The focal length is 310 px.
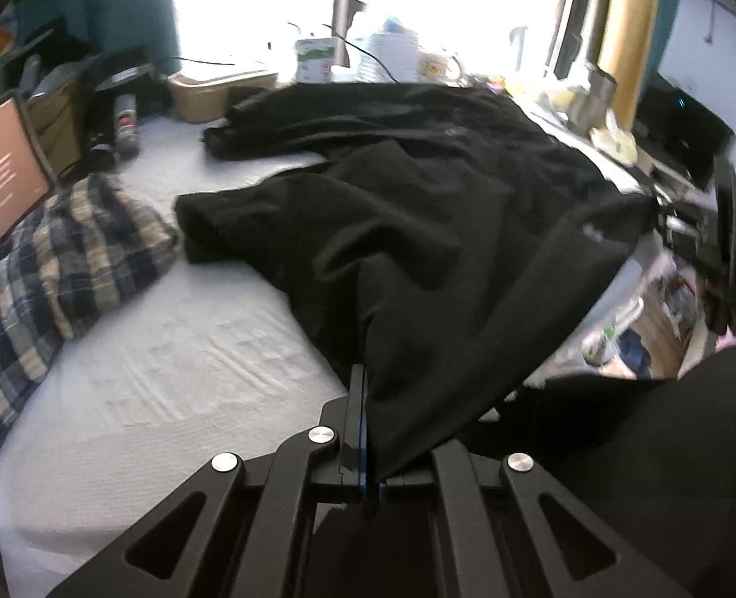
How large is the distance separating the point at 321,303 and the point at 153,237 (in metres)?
0.12

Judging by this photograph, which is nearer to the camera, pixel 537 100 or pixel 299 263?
pixel 299 263

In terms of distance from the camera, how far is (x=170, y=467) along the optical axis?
10.0 centimetres

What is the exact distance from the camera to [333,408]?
94 mm

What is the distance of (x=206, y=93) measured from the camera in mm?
289

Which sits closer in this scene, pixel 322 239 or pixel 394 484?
pixel 394 484

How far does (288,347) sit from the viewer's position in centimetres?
14.5

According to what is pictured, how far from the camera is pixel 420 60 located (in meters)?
0.44

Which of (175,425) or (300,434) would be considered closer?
(300,434)

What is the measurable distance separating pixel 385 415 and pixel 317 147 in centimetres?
26.4

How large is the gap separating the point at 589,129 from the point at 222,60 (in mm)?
678

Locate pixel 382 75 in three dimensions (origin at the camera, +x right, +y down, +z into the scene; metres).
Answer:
(0.024, -0.389, 0.437)

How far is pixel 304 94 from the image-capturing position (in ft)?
0.96

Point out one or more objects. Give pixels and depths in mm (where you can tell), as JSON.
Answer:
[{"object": "laptop", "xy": [2, 185]}, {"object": "white bed", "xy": [183, 346], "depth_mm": 137}, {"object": "black pants", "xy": [424, 185], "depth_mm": 206}, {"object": "plaid pillow", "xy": [58, 275]}]

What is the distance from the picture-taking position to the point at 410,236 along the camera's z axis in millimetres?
157

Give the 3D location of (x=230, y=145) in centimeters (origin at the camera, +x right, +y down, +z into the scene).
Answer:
(-12.9, -14.4, 24.5)

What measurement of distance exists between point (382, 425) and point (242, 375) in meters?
0.08

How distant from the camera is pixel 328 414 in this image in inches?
3.61
